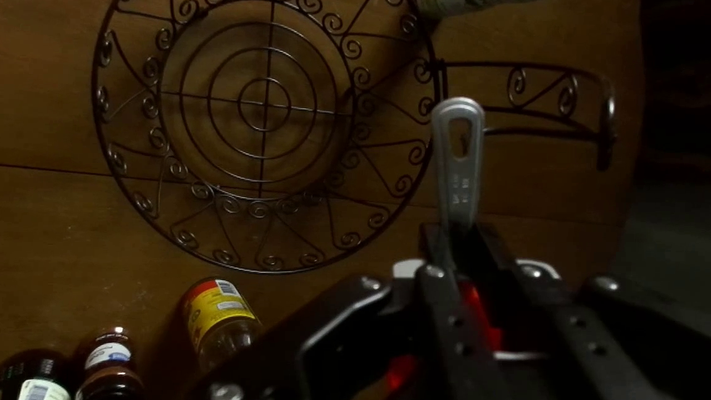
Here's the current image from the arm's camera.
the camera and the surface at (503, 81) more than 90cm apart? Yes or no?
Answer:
no
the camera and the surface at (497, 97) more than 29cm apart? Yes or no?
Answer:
yes
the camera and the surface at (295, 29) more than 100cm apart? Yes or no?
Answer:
no
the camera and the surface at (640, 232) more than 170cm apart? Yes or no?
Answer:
no
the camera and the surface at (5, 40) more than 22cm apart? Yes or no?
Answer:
yes
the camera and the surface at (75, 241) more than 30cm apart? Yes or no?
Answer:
yes
